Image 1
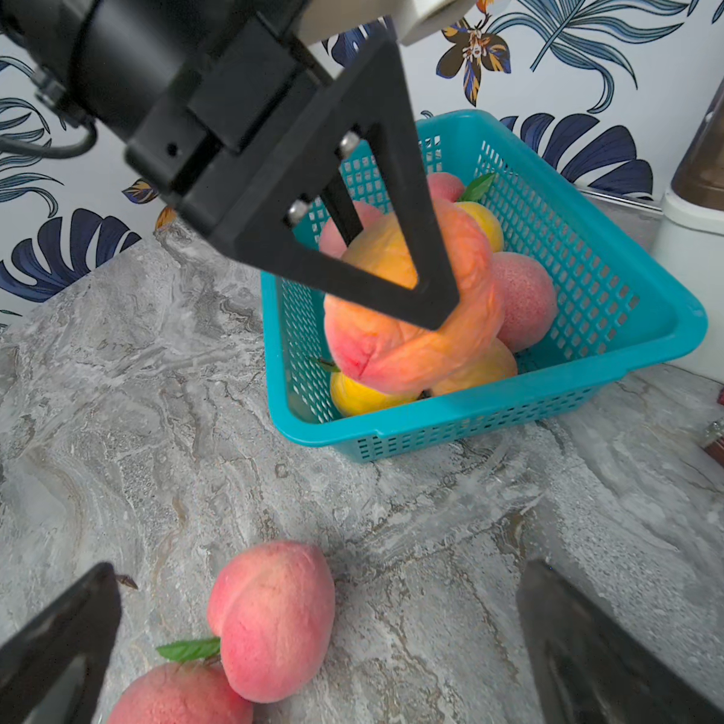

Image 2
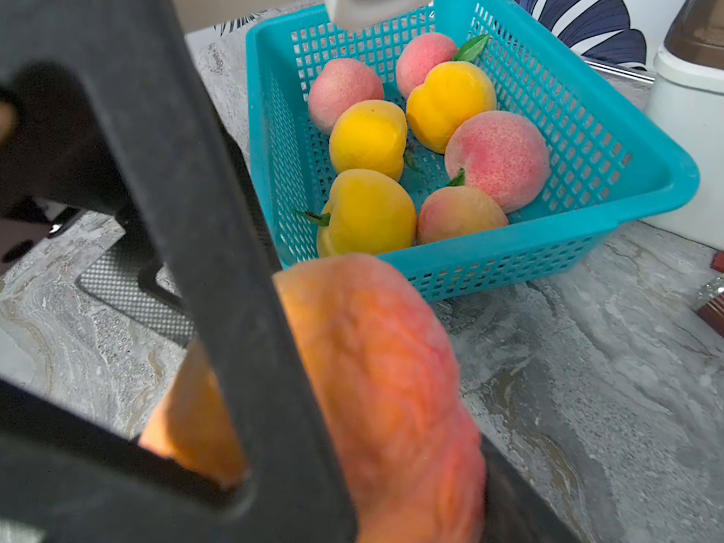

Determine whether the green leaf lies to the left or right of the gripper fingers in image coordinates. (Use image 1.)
left
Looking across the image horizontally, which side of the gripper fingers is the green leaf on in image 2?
right
